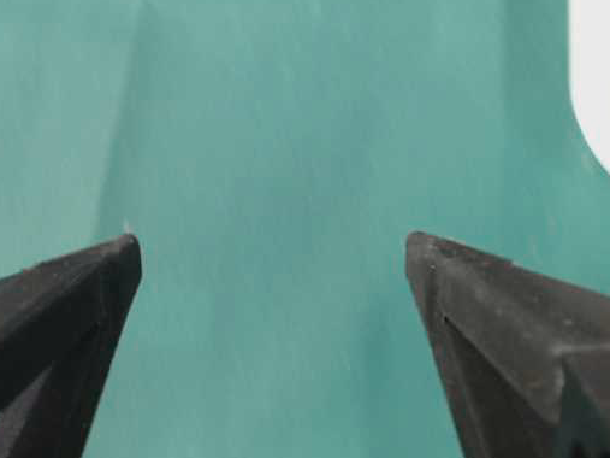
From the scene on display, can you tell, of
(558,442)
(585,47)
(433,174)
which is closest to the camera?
(558,442)

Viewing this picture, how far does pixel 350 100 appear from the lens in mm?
284

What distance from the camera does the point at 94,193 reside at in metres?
0.27

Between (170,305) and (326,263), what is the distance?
0.05 metres

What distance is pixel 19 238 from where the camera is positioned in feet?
0.85

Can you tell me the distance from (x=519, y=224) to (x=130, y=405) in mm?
143

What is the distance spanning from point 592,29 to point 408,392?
12.8 cm

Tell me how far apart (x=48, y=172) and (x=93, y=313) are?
0.15 meters

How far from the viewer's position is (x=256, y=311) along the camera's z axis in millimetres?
256

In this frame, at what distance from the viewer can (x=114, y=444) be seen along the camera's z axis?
0.24 m

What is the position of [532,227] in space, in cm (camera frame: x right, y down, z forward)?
(7.8, -0.1, 27.1)

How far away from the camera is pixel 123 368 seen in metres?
0.25

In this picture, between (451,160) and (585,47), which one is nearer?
(585,47)

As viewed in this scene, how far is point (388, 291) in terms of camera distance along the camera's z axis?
0.26m

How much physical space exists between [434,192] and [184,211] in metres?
0.09

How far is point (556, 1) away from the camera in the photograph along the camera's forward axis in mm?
303

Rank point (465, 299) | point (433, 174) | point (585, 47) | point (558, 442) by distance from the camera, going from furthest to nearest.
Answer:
point (433, 174) → point (585, 47) → point (465, 299) → point (558, 442)

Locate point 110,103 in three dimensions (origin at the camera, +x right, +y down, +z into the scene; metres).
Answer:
(-0.070, -0.045, 0.279)

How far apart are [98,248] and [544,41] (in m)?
0.22

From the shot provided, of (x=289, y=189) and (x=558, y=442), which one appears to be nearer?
(x=558, y=442)

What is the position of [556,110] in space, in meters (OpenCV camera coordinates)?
(0.091, -0.043, 0.287)

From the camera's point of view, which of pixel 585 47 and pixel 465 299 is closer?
pixel 465 299

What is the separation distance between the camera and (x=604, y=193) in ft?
0.91
